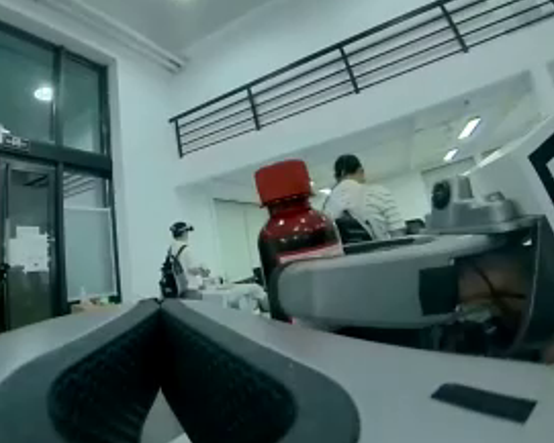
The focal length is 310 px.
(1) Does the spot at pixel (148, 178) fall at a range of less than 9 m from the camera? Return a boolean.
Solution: True
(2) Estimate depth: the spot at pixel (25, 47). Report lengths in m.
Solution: 3.02 m from the camera.
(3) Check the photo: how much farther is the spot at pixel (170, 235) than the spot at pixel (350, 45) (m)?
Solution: 0.75 m.
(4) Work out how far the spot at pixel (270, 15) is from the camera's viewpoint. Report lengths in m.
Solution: 5.22 m or so.
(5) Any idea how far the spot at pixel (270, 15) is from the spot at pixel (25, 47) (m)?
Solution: I get 4.55 m.
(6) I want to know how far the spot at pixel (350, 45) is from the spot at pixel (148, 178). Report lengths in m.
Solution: About 4.05 m.
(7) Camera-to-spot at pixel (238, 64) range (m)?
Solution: I'd estimate 5.33 m.
